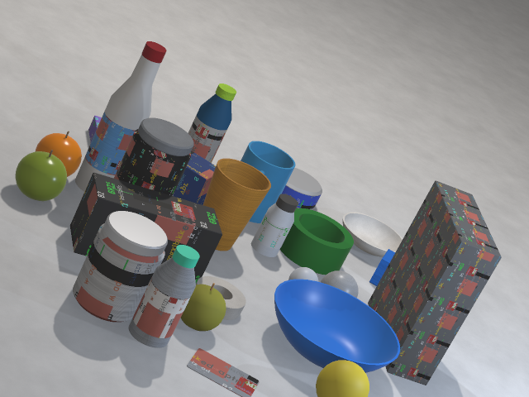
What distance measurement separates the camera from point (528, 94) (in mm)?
3460

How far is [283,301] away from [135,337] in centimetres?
26.1

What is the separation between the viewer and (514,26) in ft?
13.250

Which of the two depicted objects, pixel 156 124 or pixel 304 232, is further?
pixel 304 232

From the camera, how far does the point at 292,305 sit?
189.8 centimetres

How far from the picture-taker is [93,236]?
180.7 centimetres

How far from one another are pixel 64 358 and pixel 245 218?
458mm

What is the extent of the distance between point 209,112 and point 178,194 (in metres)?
0.172

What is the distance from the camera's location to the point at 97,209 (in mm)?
1788

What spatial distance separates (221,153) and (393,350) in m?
0.575

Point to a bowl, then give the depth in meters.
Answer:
(371, 234), 2.267 meters

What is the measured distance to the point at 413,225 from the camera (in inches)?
78.43

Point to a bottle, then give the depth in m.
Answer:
(121,117), 1.926 m

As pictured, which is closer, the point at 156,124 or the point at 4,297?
the point at 4,297

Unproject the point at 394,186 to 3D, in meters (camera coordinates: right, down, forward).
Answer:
(0.234, -0.022, 2.518)

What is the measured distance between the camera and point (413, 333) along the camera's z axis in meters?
1.874

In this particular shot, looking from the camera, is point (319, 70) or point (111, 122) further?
point (319, 70)

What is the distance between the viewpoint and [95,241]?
66.44 inches

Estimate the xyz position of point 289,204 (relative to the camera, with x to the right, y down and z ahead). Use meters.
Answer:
(0.036, 0.009, 2.019)
